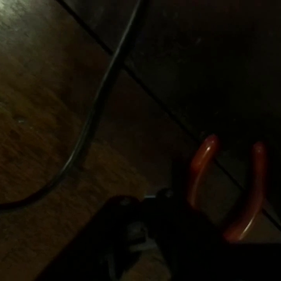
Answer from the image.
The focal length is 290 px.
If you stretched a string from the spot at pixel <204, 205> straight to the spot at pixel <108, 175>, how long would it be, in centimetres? 6.1
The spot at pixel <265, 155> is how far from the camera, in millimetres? 153
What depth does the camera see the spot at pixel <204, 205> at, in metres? 0.172
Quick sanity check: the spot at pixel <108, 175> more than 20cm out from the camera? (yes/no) no
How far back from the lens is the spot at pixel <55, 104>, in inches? 6.4
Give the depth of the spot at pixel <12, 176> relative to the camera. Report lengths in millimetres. 182
